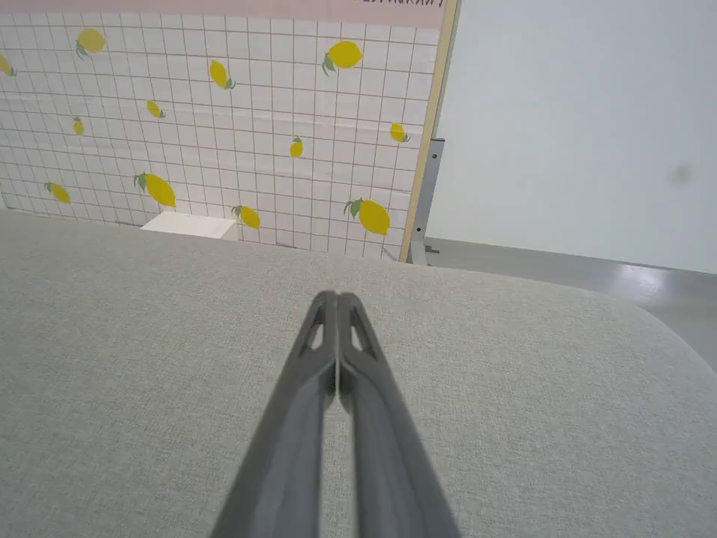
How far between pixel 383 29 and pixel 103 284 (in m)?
0.71

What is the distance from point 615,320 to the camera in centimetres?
41.1

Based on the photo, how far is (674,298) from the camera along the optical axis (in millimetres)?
1194

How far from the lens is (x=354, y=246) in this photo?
99.4 centimetres

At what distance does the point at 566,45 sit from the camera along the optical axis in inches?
34.95

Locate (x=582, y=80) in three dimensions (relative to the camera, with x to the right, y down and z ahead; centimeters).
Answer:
(54.0, -45.6, 92.3)

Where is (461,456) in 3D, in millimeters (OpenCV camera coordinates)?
(67, 124, 248)

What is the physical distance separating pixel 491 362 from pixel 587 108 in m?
0.91

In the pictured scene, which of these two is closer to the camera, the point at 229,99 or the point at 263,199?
the point at 229,99

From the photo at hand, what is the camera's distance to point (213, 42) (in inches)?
30.55

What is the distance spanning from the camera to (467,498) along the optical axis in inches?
8.94

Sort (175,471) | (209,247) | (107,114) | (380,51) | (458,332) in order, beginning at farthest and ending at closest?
1. (107,114)
2. (380,51)
3. (209,247)
4. (458,332)
5. (175,471)

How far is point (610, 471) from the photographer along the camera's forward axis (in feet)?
0.83

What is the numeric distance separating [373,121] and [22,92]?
3.066 ft

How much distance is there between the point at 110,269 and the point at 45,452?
0.22 metres

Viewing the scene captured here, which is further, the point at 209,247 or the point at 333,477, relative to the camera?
the point at 209,247

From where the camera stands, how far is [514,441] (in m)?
0.26

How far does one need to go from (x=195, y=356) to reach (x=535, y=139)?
101.8 centimetres

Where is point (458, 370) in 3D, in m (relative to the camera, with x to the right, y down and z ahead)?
(0.081, 0.084, 0.312)

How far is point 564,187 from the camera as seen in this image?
41.93 inches

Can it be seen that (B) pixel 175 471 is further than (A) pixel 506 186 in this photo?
No

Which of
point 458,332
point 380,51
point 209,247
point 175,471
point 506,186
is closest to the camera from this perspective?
point 175,471

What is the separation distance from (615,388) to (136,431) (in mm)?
368
